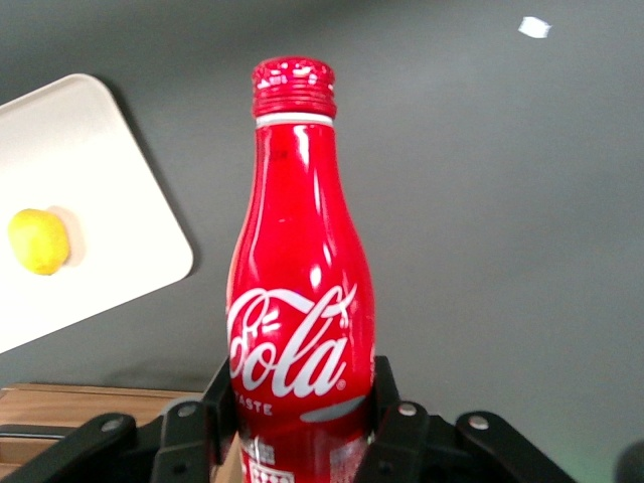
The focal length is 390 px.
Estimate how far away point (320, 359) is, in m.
0.112
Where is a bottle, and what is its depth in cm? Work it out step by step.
Location: (300, 307)
Edge pixels: (230, 270), (368, 270)
Size in pixels = 368 - 230 = 138 px
Actual size ~ 4.3 cm
Depth = focal length * actual size / size in pixels = 390 * 4.3 / 138 = 12.2 cm
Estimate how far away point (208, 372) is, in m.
0.545
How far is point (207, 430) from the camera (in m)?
0.106
